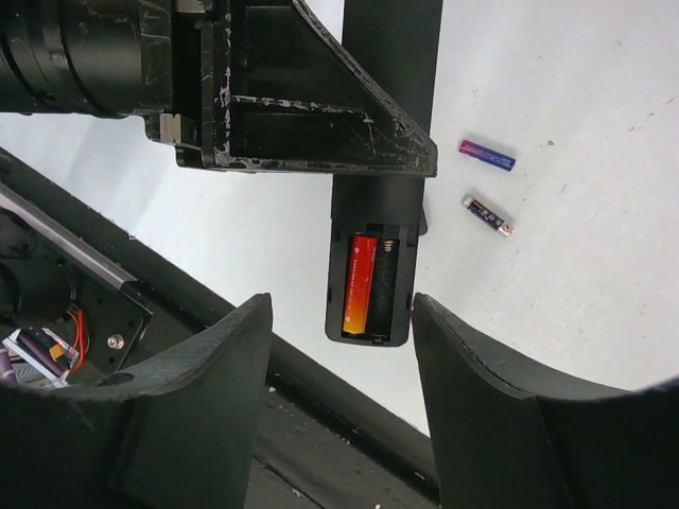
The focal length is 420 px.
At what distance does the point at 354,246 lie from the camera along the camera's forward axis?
17.6 cm

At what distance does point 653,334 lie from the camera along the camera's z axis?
301 millimetres

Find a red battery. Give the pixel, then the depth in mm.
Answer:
(361, 284), 178 mm

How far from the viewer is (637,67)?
0.305 m

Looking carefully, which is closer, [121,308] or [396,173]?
[396,173]

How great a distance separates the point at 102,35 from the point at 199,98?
0.038 metres

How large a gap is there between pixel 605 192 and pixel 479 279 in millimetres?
113

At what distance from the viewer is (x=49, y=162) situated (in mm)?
408

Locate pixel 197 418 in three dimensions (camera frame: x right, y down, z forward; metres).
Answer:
(-0.028, 0.030, 0.078)

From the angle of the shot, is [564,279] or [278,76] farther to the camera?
[564,279]

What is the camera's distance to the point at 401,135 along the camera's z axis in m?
0.157

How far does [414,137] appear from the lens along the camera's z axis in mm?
157

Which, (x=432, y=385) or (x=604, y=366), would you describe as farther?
(x=604, y=366)

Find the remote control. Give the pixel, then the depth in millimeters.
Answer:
[371, 212], 171 millimeters

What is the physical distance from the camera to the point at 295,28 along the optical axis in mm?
148

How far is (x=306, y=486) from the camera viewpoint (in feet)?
1.148

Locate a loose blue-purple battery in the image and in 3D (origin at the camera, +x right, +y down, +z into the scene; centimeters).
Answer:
(487,155), at (11.0, -7.8, 31.7)

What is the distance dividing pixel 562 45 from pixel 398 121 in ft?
0.803

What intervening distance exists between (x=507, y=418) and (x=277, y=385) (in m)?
0.322

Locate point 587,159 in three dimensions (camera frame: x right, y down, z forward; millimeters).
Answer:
(184, -74, 312)

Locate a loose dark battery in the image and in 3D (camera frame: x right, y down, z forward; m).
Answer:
[487,214], at (0.110, -0.033, 0.319)
